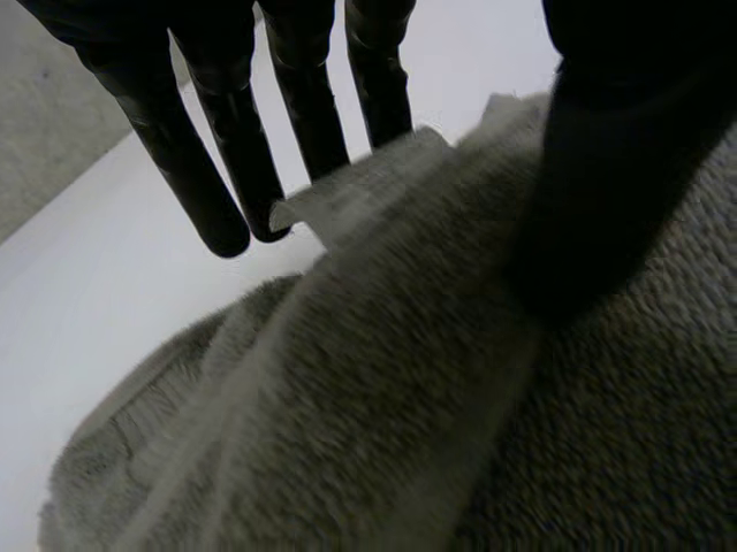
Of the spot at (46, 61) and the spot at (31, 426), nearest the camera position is the spot at (31, 426).
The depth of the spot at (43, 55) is 49.6 centimetres.
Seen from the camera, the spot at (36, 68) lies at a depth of 49.7 centimetres.
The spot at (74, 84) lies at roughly 52.1 centimetres from the camera.
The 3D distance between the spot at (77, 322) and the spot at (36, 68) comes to 33.7 centimetres.
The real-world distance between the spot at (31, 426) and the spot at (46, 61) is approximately 41.9 centimetres.
